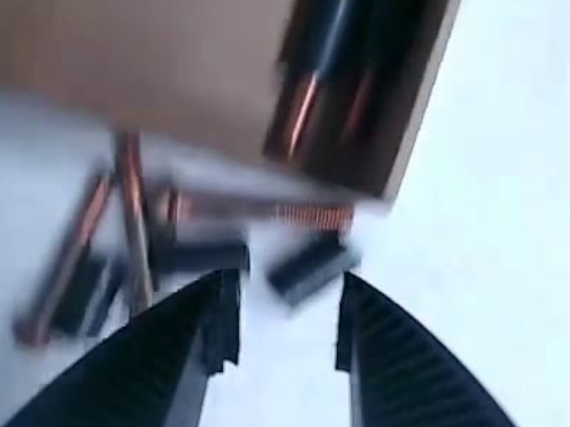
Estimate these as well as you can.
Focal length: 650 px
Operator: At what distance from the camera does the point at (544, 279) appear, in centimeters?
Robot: 25.3 centimeters.
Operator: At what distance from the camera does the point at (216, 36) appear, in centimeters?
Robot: 24.9 centimeters.
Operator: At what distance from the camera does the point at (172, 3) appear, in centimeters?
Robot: 24.9 centimeters.
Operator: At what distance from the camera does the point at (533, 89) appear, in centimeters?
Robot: 25.3 centimeters.
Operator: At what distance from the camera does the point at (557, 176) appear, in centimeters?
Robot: 25.3 centimeters.
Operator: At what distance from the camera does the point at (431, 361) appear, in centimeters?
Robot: 10.8 centimeters.
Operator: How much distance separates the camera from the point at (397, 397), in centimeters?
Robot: 9.8 centimeters.
